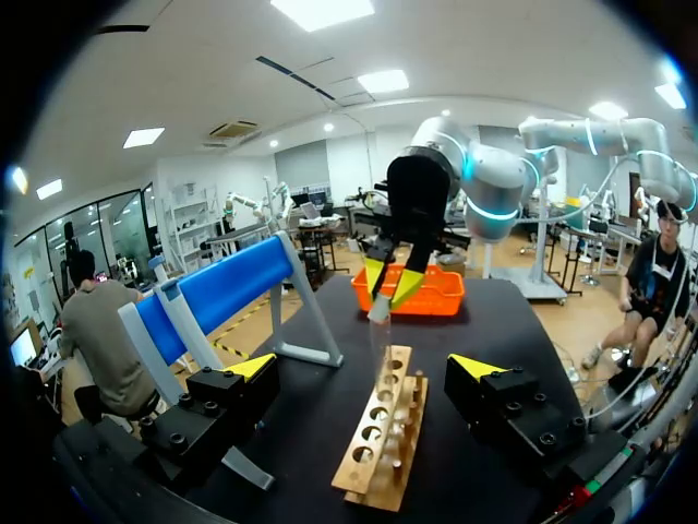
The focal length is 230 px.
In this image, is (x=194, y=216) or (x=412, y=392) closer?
(x=412, y=392)

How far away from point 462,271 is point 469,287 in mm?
1764

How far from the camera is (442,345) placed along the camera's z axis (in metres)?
0.464

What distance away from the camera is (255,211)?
2.600 metres

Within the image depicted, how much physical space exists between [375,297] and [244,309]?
2.562 meters

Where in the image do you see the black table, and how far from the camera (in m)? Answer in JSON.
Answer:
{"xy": [317, 405], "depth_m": 0.349}

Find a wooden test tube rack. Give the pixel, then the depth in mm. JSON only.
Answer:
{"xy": [376, 448], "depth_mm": 194}

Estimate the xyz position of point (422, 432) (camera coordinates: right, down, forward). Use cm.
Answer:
(9.2, 23.7, 27.7)

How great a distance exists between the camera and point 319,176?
5.579 meters

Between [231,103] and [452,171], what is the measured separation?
11.074ft

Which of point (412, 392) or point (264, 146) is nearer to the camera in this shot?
point (412, 392)

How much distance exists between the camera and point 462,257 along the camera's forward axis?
2331 mm

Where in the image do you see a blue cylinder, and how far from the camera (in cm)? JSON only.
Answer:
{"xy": [219, 293], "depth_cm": 24.5}

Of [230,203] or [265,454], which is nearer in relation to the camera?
[265,454]

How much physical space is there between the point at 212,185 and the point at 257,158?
1.687 m

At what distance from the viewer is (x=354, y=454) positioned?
190 millimetres

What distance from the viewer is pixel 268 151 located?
5.128 m

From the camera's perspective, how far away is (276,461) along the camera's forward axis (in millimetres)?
239

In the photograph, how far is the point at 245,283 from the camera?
0.288 m

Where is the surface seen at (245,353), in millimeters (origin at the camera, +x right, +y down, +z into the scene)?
(-939, 655, 1656)

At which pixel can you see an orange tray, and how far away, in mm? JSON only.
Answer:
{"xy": [442, 298], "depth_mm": 545}
